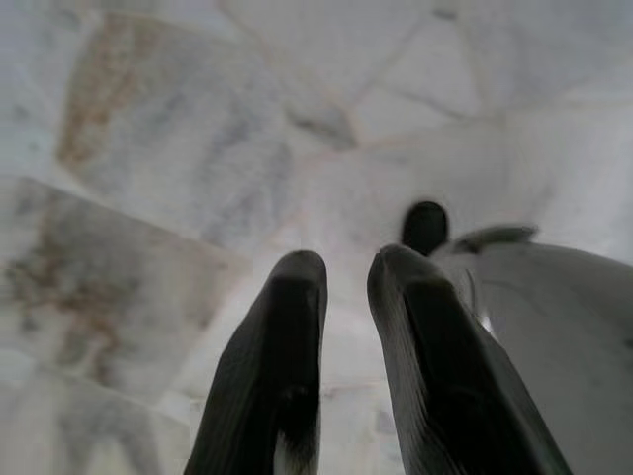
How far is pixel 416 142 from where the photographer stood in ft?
2.076

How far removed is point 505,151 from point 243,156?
0.417 meters

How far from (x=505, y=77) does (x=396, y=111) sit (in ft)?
0.559

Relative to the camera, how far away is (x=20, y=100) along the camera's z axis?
78.2cm

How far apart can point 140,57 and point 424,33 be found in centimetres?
46.9

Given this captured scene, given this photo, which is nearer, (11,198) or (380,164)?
(380,164)

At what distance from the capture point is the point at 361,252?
0.665 metres

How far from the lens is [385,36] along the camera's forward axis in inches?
24.43

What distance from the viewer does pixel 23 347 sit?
858 millimetres

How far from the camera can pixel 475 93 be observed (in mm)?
614

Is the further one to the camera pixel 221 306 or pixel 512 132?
pixel 221 306

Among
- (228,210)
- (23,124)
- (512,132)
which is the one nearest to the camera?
(512,132)

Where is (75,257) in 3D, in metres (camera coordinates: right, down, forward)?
(-0.494, 0.040, 0.813)

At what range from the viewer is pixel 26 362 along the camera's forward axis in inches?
33.83

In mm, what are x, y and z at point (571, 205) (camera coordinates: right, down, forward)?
(388, -50, 615)

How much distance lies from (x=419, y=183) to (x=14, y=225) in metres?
0.826

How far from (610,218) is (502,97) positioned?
0.248 metres

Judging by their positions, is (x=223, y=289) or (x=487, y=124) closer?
(x=487, y=124)

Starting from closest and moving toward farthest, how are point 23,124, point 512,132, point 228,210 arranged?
point 512,132
point 228,210
point 23,124

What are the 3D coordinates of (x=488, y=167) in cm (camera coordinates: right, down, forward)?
(26.3, -10.9, 62.3)

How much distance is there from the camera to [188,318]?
740 millimetres

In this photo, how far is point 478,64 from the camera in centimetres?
60.9

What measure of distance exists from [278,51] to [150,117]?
0.245 m
